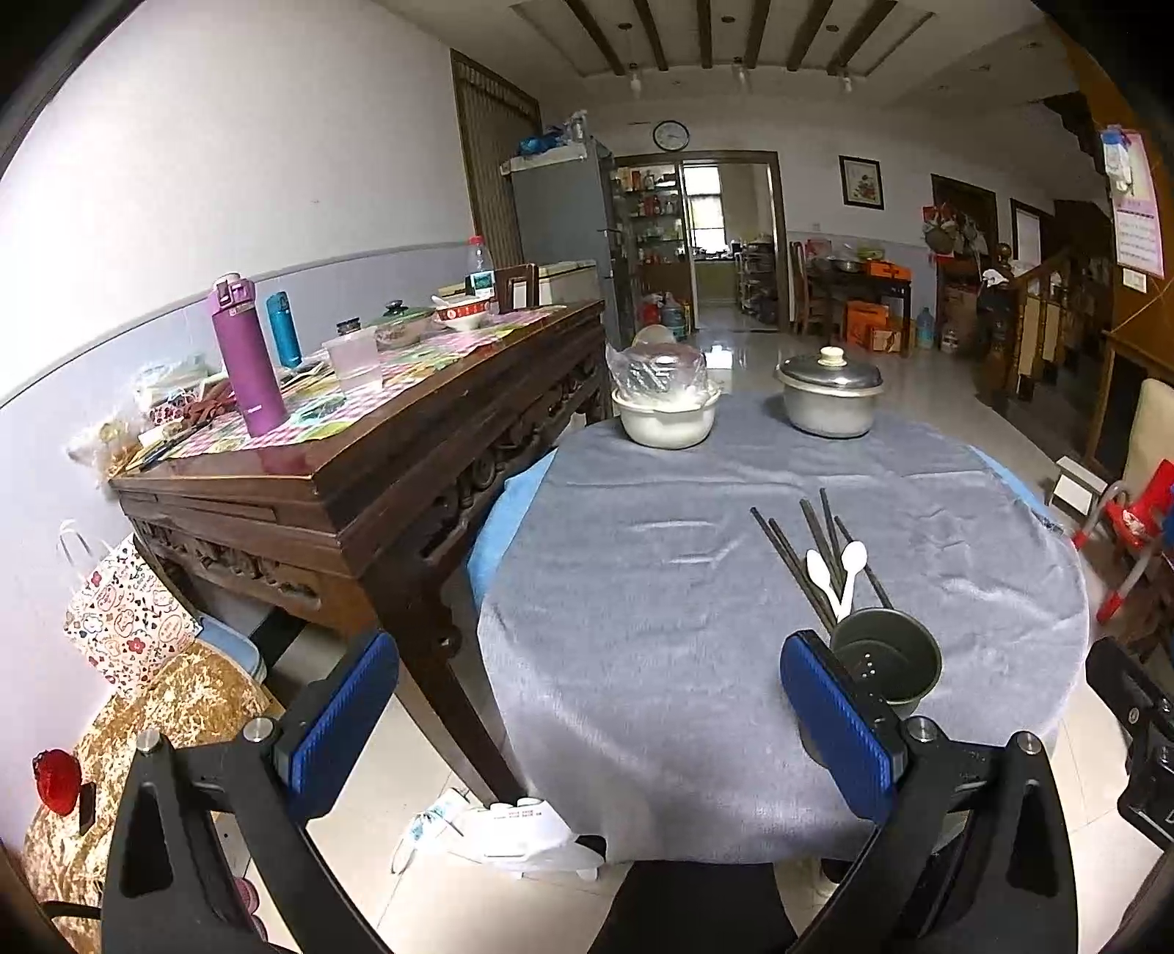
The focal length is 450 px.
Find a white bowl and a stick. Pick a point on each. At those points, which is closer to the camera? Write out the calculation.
White bowl: pixel (654, 428), depth ≈ 69.5 cm
Stick: pixel (870, 574), depth ≈ 40.9 cm
Depths: 40.9 < 69.5
Closer to the camera: stick
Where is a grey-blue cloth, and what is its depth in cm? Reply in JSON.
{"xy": [642, 607], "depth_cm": 42.8}
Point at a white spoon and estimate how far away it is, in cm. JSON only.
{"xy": [817, 568], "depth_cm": 42.1}
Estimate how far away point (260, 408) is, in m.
0.454
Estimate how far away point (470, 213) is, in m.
2.217
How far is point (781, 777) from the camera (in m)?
0.255
